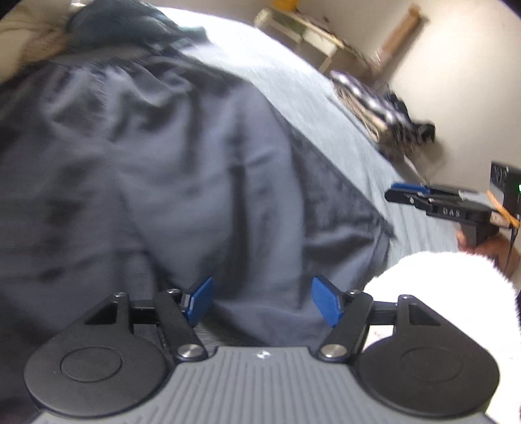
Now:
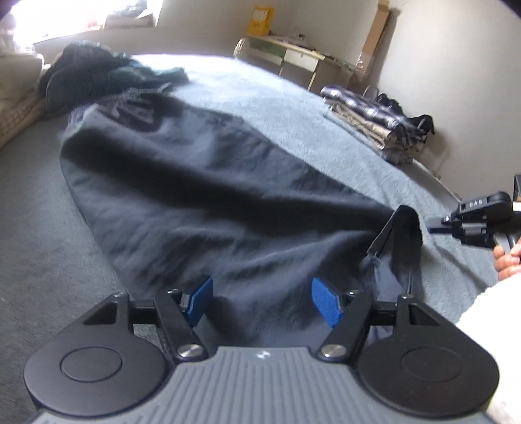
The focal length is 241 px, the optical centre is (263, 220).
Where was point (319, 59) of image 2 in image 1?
[337, 46]
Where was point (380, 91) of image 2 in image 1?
[391, 90]
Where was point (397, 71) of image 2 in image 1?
[411, 75]
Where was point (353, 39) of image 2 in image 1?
[376, 35]
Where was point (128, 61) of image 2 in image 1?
[153, 11]
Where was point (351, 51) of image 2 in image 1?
[371, 45]
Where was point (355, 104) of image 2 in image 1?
[359, 93]
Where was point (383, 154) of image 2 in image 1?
[376, 146]
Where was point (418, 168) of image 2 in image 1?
[408, 166]
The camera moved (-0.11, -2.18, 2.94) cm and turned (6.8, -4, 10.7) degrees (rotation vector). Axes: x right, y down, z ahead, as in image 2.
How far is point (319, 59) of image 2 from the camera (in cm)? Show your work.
In image 1: (337, 46)
Lens distortion: too large to triangulate
Depth by eye: about 126.2 cm
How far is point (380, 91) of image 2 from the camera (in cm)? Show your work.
In image 1: (391, 90)
Lens distortion: too large to triangulate
Depth by eye: about 145.2 cm
